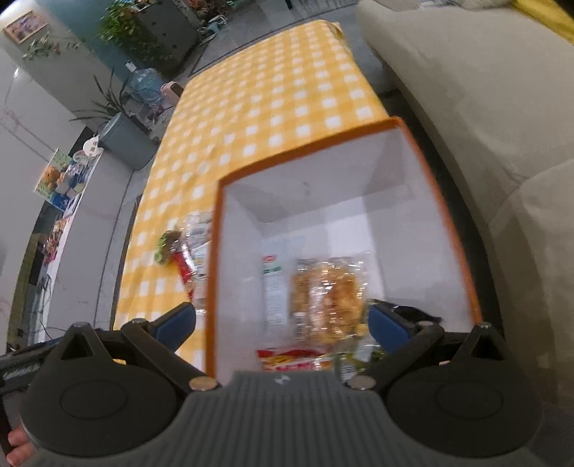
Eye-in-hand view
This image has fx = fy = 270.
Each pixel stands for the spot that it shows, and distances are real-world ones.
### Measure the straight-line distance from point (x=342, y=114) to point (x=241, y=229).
That's roughly 269mm.

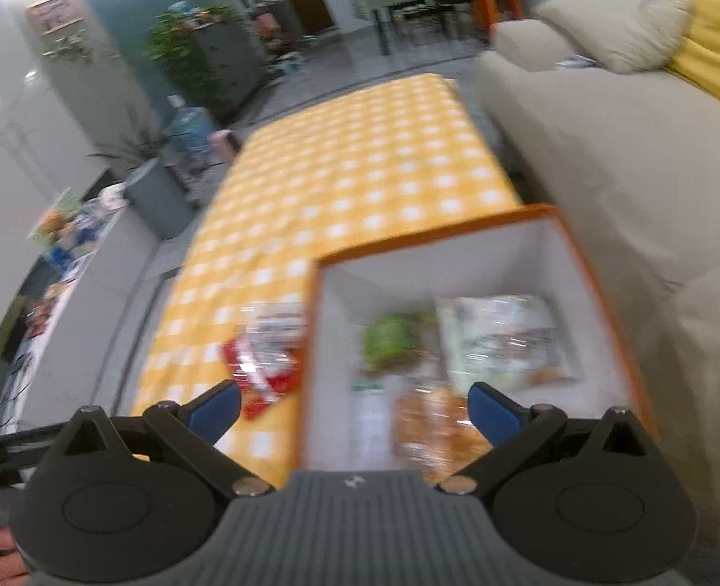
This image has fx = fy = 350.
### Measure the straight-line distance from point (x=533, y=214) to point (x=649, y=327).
That's roughly 300mm.

